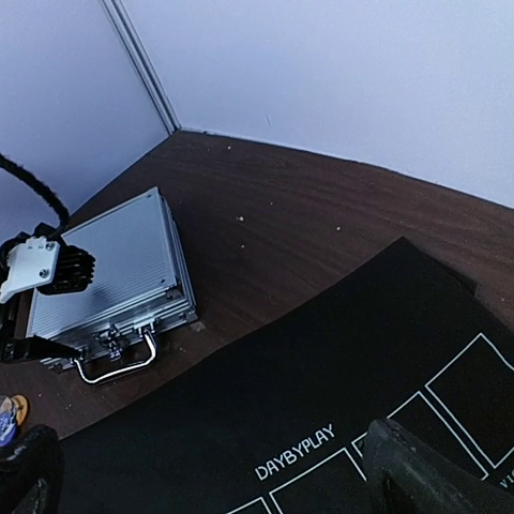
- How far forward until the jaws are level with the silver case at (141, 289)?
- About 10.6 inches along the axis.
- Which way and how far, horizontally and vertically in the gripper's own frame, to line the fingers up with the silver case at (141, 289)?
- You'd move 2.8 inches to the left and 3.8 inches down.
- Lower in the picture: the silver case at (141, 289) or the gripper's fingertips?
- The gripper's fingertips are lower in the picture.
